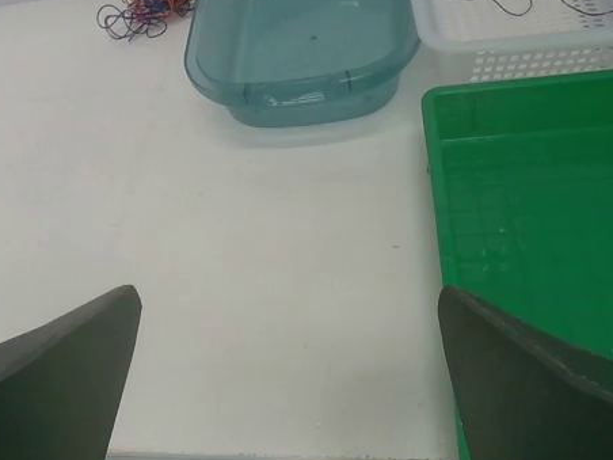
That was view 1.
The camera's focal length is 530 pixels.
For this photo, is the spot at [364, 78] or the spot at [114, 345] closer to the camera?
the spot at [114, 345]

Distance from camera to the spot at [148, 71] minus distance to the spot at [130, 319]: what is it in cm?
approximately 58 centimeters

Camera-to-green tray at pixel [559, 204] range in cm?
approximately 50 centimeters

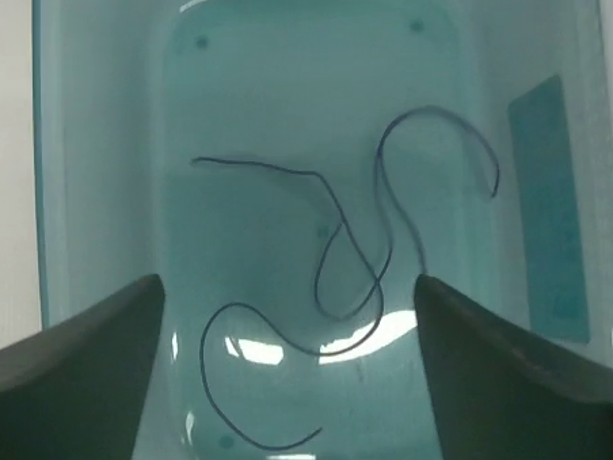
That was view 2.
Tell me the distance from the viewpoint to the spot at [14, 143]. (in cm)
approximately 33 centimeters

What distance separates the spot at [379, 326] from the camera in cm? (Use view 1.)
approximately 45 centimeters

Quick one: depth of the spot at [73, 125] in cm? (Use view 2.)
approximately 25 centimeters

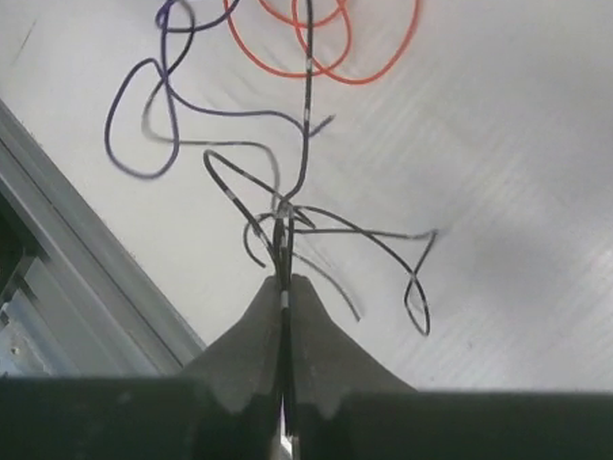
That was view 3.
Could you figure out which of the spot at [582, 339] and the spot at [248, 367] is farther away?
the spot at [582, 339]

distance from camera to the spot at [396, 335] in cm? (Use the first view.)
approximately 45 centimeters

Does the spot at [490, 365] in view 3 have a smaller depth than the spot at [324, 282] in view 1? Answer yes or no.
yes

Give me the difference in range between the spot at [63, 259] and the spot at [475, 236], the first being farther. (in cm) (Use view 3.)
approximately 10 centimeters

